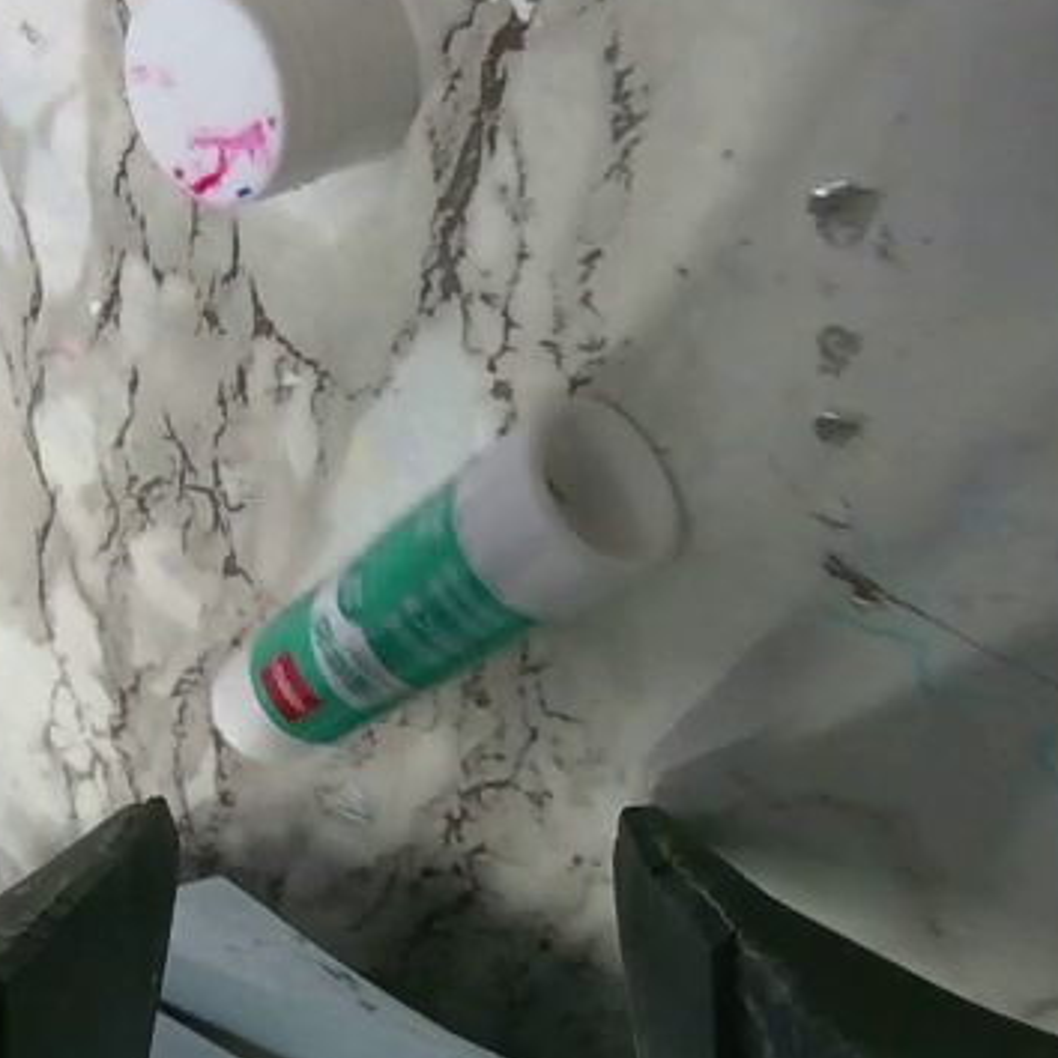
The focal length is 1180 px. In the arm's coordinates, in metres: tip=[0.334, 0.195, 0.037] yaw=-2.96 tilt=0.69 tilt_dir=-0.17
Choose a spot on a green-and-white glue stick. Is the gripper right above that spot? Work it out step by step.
Green-and-white glue stick: at (464, 569)
Spot straight below the gripper: (496, 748)
Offset right in the picture ≈ 0.005 m, after correcting for the viewing angle (in raw pixels, the point is left of the landing spot)
Offset up in the picture ≈ 0.037 m
Picture right, in the arm's axes = (cos(yaw), sin(yaw)) = (cos(-2.96), sin(-2.96)) = (-0.984, -0.181)
Picture up, in the arm's axes = (-sin(yaw), cos(yaw)) = (0.181, -0.984)
Move = offset right · picture right + offset up · picture up = 0.005 · (-0.984, -0.181) + 0.037 · (0.181, -0.984) = (0.002, -0.037) m
Goal = tip + move = (0.334, 0.195) + (0.002, -0.037) = (0.336, 0.158) m
Length of the move = √(0.002² + (-0.037)²) = 0.037 m
Lined up (within 0.02 m)? 0.037 ≥ 0.02, so no
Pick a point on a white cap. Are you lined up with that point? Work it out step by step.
White cap: at (270, 70)
Spot straight below the gripper: (496, 748)
Offset right in the picture ≈ -0.008 m
Offset up in the picture ≈ 0.087 m
Picture right, in the arm's axes = (cos(yaw), sin(yaw)) = (cos(-2.96), sin(-2.96)) = (-0.984, -0.181)
Picture up, in the arm's axes = (-sin(yaw), cos(yaw)) = (0.181, -0.984)
Move = offset right · picture right + offset up · picture up = -0.008 · (-0.984, -0.181) + 0.087 · (0.181, -0.984) = (0.024, -0.084) m
Goal = tip + move = (0.334, 0.195) + (0.024, -0.084) = (0.358, 0.111) m
Length of the move = √(0.024² + (-0.084)²) = 0.087 m
Lined up (within 0.02 m)? 0.087 ≥ 0.02, so no
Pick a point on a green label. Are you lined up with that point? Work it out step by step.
Green label: at (404, 617)
Spot straight below the gripper: (496, 748)
Offset right in the picture ≈ -0.003 m
Offset up in the picture ≈ 0.028 m
Picture right, in the arm's axes = (cos(yaw), sin(yaw)) = (cos(-2.96), sin(-2.96)) = (-0.984, -0.181)
Picture up, in the arm's axes = (-sin(yaw), cos(yaw)) = (0.181, -0.984)
Move = offset right · picture right + offset up · picture up = -0.003 · (-0.984, -0.181) + 0.028 · (0.181, -0.984) = (0.008, -0.027) m
Goal = tip + move = (0.334, 0.195) + (0.008, -0.027) = (0.342, 0.168) m
Length of the move = √(0.008² + (-0.027)²) = 0.028 m
Lined up (within 0.02 m)? 0.028 ≥ 0.02, so no
